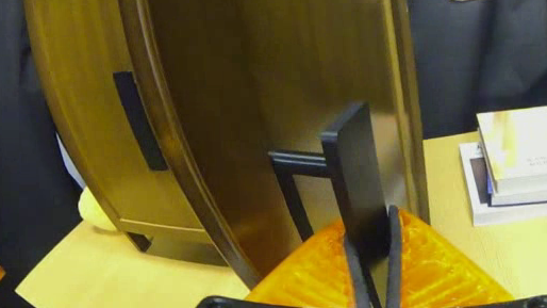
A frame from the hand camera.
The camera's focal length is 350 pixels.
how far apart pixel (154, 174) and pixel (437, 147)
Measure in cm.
64.4 cm.

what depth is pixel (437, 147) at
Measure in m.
0.771 m.

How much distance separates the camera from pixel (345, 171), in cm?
11.0 cm.

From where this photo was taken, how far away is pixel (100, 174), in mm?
514 mm.

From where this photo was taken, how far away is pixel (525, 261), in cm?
39.7 cm.

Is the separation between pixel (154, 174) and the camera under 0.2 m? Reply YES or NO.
NO.

